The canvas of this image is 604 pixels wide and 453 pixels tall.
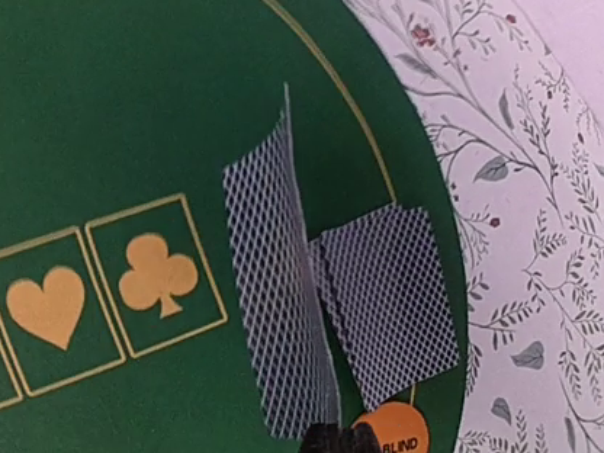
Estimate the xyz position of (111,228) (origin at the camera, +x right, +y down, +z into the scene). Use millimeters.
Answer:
(-76, 2, 187)

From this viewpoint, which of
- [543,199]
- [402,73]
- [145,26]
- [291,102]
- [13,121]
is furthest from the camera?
[543,199]

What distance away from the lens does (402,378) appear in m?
0.23

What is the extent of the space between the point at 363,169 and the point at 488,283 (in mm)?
102

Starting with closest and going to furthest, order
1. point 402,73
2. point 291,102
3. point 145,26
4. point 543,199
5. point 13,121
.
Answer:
point 13,121 < point 145,26 < point 291,102 < point 402,73 < point 543,199

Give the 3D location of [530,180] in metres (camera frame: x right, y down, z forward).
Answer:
(0.146, -0.028, 0.294)

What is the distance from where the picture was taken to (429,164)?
25.6 centimetres

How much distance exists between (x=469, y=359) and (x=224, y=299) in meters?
0.14

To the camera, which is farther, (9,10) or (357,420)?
(357,420)

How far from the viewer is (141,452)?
0.592ft

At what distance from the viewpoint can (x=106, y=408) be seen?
178 millimetres

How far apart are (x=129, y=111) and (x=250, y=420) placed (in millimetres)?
139

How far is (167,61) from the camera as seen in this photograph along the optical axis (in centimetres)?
20.3

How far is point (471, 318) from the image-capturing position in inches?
10.23

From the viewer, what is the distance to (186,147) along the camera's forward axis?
0.667ft

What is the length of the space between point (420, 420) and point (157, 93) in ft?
0.65

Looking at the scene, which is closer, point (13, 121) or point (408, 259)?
point (13, 121)

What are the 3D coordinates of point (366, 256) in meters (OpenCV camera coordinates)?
(0.030, 0.014, 0.228)

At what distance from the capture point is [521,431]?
0.882 feet

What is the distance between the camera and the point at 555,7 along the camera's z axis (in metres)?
0.29

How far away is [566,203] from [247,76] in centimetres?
23.3

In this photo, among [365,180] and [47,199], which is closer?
[47,199]

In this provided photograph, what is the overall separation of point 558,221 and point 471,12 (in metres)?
0.15
